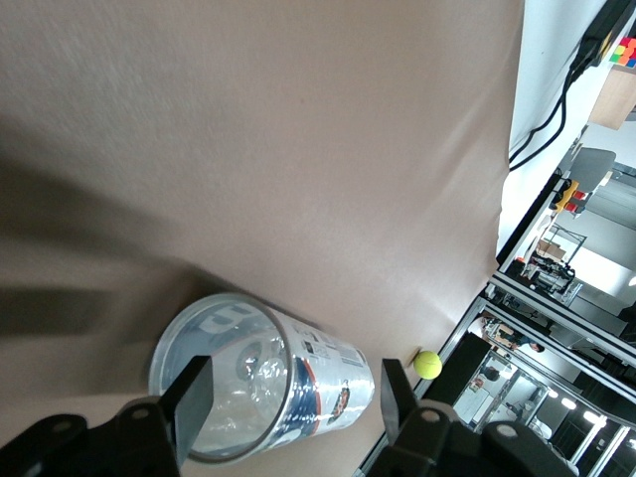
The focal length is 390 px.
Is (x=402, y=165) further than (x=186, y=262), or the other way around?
(x=402, y=165)

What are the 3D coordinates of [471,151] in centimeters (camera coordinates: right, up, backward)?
(17.1, 10.4, -43.7)

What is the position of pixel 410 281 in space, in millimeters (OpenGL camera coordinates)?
(123, -53, -528)

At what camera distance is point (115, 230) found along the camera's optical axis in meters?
0.142

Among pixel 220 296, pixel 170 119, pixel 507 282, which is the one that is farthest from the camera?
pixel 507 282

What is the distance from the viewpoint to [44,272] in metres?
0.129

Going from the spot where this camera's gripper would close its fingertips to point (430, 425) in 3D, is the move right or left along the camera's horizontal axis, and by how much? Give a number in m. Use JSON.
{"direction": "right", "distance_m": 0.041}

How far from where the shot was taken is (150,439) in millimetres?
96

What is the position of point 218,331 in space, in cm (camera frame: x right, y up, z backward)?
(-5.5, -4.7, -20.5)

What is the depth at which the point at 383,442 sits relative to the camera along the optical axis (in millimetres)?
1081

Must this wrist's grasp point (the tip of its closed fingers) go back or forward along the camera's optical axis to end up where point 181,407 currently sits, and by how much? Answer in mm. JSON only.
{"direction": "back", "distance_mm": 42}

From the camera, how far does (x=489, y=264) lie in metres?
1.180

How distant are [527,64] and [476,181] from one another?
5.96 inches

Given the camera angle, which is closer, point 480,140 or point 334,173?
point 334,173

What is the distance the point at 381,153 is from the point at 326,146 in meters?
0.068

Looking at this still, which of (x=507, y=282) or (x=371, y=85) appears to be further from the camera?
(x=507, y=282)

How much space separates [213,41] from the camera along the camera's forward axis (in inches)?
5.24

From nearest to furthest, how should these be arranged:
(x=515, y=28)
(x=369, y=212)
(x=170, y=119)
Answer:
1. (x=170, y=119)
2. (x=369, y=212)
3. (x=515, y=28)

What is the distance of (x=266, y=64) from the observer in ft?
0.512

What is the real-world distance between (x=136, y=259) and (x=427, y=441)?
12.5cm

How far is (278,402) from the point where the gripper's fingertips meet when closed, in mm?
44

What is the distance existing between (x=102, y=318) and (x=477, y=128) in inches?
15.57

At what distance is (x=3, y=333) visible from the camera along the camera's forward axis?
5.06 inches

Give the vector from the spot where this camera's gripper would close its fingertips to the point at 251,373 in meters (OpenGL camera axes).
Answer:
(-0.028, -0.010, -0.048)

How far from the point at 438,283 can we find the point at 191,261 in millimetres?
583

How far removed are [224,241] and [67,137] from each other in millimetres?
89

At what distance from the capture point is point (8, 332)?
13.0cm
